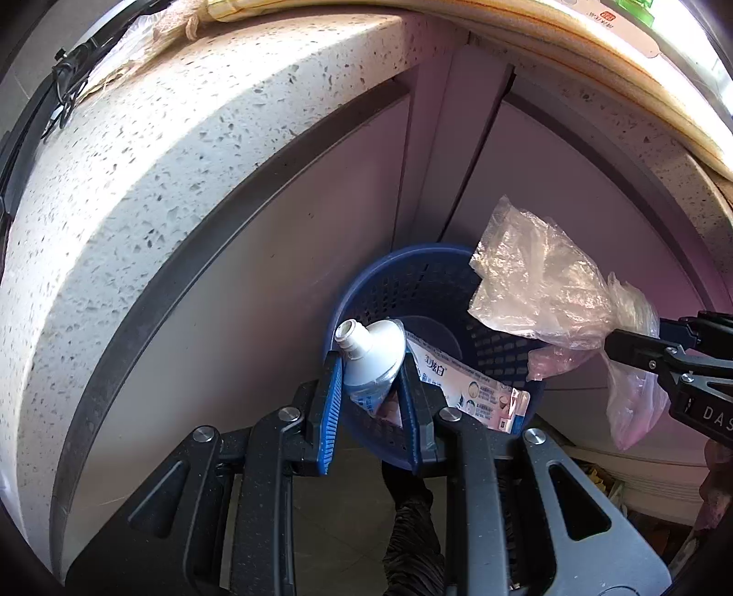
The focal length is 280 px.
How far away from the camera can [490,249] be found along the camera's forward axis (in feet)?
0.528

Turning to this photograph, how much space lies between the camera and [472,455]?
0.196ft

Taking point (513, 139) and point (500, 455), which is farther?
point (513, 139)

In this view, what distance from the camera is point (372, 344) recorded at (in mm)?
112

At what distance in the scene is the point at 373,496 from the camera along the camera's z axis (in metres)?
0.801

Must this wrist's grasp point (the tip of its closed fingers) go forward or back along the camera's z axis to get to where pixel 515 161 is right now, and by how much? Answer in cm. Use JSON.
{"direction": "forward", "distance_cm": 8.6}

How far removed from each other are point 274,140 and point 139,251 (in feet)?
0.211

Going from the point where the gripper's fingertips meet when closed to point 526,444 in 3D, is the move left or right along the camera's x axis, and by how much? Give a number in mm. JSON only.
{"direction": "right", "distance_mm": 45}

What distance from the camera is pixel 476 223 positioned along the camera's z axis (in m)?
0.330

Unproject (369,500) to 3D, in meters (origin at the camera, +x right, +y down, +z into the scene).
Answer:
(0.007, 0.731, 0.796)

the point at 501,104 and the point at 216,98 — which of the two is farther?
the point at 501,104

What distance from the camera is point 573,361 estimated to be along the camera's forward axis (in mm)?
165

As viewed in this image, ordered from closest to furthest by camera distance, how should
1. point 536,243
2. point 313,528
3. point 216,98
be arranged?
point 216,98 → point 536,243 → point 313,528

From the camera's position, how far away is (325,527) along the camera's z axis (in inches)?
29.70

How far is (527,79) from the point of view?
141 millimetres

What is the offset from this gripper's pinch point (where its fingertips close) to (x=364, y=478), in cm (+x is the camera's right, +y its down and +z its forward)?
(-0.7, 60.9, 69.1)

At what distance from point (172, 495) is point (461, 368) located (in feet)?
0.553

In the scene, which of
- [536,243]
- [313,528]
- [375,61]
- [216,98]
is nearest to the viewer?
[216,98]

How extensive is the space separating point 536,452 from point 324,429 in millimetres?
62

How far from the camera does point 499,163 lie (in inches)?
9.25

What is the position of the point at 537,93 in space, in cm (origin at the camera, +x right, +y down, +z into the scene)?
(12.9, -15.0, 14.4)

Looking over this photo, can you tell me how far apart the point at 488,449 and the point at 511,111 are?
0.786ft

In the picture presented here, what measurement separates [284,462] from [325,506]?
1.027 m

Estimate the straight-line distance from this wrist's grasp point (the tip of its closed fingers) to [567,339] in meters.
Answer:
0.137

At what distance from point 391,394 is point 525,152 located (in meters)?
0.229

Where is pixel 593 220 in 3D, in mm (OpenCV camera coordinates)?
(207, -65, 190)

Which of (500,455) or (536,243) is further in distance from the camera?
(536,243)
